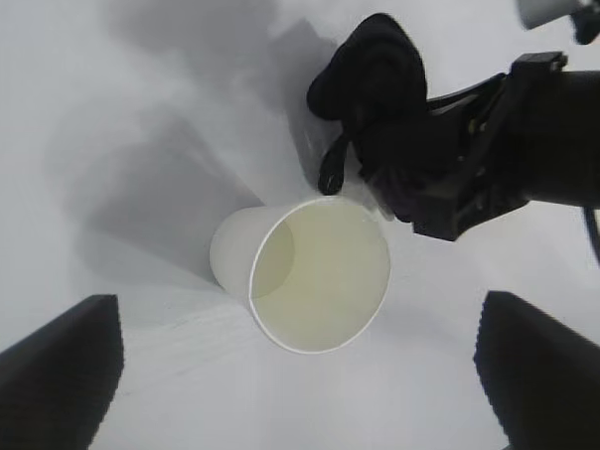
- camera range to the cup at x=324, y=276 (inches): 11
- depth to the spot at x=130, y=202 (inches): 10
- the spot at x=254, y=260 distance from lens (inches): 8
- which farther the spot at x=75, y=386 vs the spot at x=436, y=302: spot at x=436, y=302
